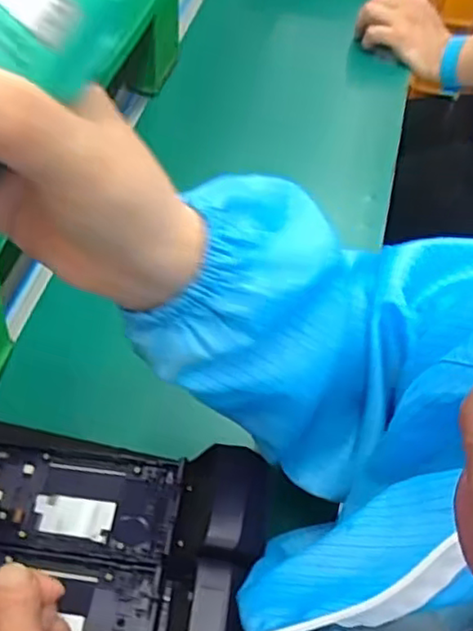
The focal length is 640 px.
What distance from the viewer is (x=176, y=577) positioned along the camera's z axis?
1.298 ft

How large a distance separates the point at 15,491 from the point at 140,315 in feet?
0.652

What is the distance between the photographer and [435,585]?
21.2 centimetres

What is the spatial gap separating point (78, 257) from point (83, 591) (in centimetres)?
22.8

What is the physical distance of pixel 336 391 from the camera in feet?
1.275

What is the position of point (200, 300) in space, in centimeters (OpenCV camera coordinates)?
(-1.8, -0.5, 30.9)

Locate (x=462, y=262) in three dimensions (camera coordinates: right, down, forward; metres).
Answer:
(0.129, -0.025, 0.402)

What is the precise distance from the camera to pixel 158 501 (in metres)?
0.431

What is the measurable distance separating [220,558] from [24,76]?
0.273m

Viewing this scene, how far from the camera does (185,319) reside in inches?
12.30

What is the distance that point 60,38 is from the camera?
0.758 feet

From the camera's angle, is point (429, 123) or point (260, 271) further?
point (429, 123)

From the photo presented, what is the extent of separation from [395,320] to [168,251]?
5.63 inches

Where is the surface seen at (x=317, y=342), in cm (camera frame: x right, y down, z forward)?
(4.1, 1.7, 34.2)

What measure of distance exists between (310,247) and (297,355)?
0.053 m

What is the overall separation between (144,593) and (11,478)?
0.134 meters

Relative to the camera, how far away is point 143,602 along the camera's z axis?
0.381 metres

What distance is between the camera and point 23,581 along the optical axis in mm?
317

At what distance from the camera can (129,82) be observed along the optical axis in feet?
2.777
